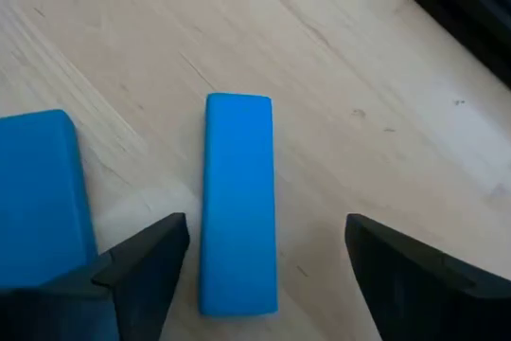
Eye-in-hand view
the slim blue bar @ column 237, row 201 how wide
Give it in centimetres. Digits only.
2.3

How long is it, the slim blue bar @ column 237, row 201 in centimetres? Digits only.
7.1

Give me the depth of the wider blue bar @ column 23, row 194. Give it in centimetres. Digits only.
8.7

